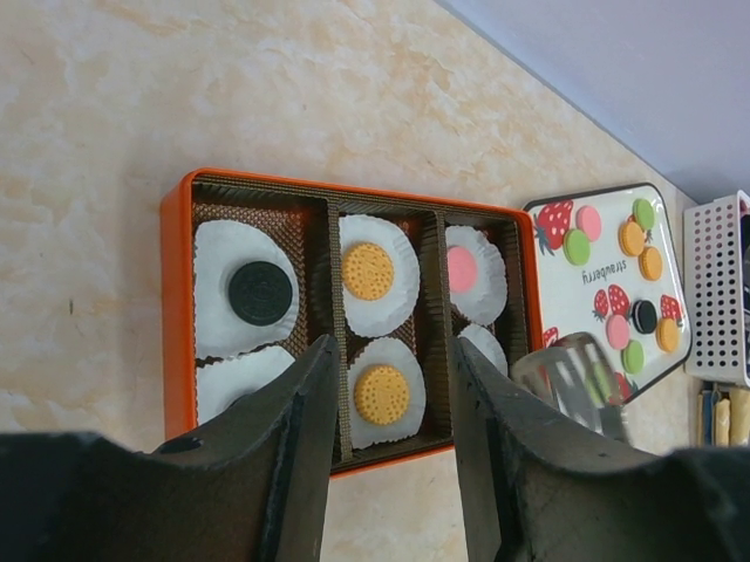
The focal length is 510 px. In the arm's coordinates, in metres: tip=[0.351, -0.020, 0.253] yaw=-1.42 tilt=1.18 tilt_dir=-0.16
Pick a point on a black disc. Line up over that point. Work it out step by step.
Black disc: pixel (258, 286)
Spot straight below the gripper: (181, 370)
Error right in the picture ≈ 0.044 m
Error up in the picture ≈ 0.060 m
Picture right, in the arm's axes = (cos(yaw), sin(yaw)) = (cos(-1.42), sin(-1.42)) = (0.150, -0.989)
Picture up, in the arm's axes = (-sin(yaw), cos(yaw)) = (0.989, 0.150)
Move = error right * picture right + error up * picture up = 0.044 * (0.150, -0.989) + 0.060 * (0.989, 0.150) = (0.066, -0.035) m
Target = tip + move = (0.351, -0.020) + (0.066, -0.035) = (0.417, -0.055) m
Length of the move = sqrt(0.066^2 + (-0.035)^2) = 0.075 m
Lined up to begin with (within 0.02 m)? 0.075 >= 0.02, so no
